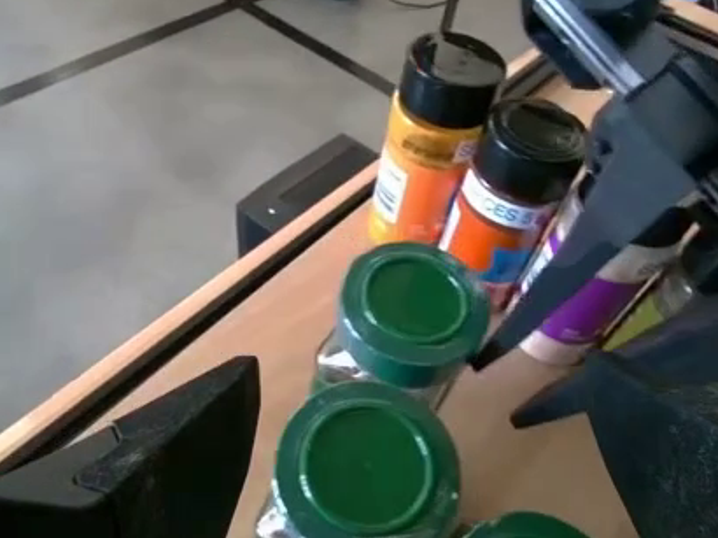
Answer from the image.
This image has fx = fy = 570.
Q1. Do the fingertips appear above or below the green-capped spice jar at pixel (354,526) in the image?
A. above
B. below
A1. A

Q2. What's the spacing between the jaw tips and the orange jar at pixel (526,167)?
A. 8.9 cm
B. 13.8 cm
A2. B

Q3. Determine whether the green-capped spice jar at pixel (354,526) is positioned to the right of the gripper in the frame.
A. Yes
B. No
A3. B

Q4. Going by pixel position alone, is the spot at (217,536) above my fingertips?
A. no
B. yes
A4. A

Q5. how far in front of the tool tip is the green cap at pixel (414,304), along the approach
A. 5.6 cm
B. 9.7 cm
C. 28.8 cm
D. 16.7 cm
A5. A

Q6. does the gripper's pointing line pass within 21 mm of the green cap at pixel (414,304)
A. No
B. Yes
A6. B

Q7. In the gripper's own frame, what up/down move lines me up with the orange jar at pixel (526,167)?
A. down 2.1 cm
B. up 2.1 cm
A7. B

